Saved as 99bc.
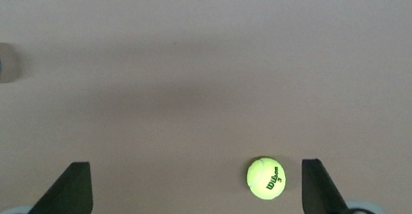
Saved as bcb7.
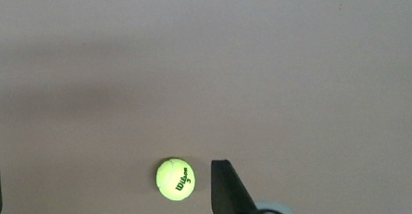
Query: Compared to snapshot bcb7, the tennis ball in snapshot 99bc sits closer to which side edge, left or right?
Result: right
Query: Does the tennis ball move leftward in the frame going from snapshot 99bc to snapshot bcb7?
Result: yes
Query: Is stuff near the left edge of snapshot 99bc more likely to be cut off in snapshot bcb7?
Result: yes
